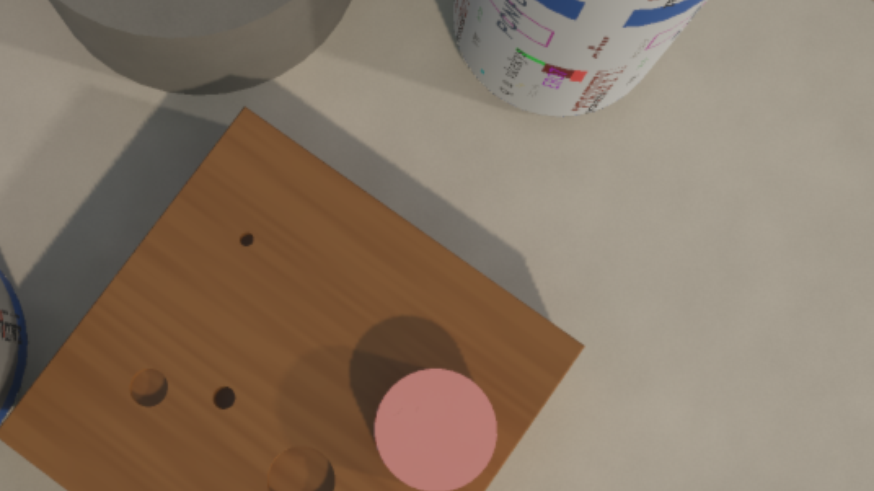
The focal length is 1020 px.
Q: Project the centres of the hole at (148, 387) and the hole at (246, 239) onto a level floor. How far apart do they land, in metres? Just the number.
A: 0.049
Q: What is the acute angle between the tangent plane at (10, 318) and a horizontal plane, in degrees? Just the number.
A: 90
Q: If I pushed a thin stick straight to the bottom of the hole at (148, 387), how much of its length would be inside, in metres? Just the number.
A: 0.003
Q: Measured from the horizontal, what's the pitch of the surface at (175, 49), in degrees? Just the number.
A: 90
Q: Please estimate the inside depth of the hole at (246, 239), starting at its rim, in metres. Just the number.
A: 0.004
